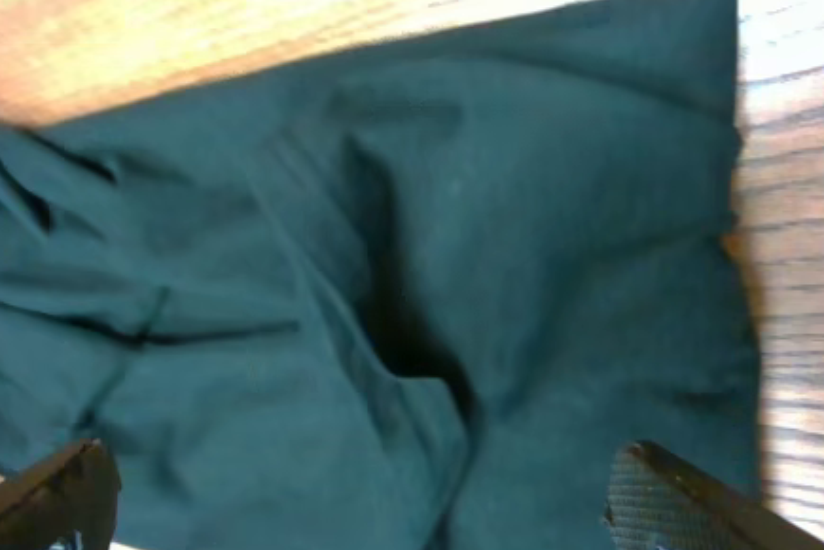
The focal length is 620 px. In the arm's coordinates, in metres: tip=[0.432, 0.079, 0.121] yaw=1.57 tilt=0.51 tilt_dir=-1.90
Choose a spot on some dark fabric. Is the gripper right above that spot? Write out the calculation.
Dark fabric: pixel (343, 275)
Where the gripper would land: (535, 270)
Gap right in the picture ≈ -0.068 m
Gap up in the picture ≈ -0.012 m
Picture right, in the arm's axes = (cos(yaw), sin(yaw)) = (cos(1.57), sin(1.57)) = (0.001, 1.000)
Picture up, in the arm's axes = (-sin(yaw), cos(yaw)) = (-1.000, 0.001)
Move = gap right × picture right + gap up × picture up = -0.068 × (0.001, 1.000) + (-0.012) × (-1.000, 0.001) = (0.012, -0.068) m
New position = tip + move = (0.432, 0.079) + (0.012, -0.068) = (0.444, 0.011) m
Distance to move = √(0.012² + (-0.068)²) = 0.069 m
Lined up (within 0.02 m)? 0.069 ≥ 0.02, so no
